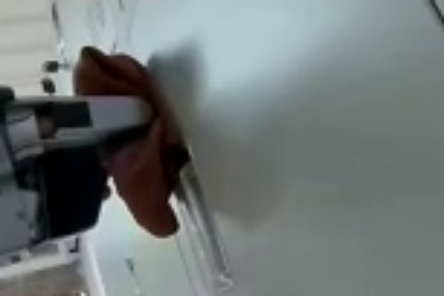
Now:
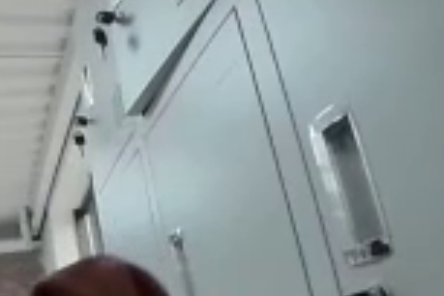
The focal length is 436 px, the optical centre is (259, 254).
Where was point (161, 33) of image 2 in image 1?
hidden
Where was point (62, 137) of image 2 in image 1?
hidden
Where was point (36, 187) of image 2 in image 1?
hidden
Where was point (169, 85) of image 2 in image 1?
hidden
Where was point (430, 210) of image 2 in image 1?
[247, 247]
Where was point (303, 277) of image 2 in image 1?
out of view
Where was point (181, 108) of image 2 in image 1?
hidden
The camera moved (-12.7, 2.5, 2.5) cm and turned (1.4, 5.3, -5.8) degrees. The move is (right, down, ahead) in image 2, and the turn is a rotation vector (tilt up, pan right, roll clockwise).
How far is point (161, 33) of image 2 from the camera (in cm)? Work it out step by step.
Same point in image 1: hidden, so can't triangulate
Depth by eye ≈ 47.7 cm
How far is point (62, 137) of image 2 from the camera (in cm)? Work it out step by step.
Same point in image 1: hidden, so can't triangulate
Depth by eye ≈ 298.7 cm
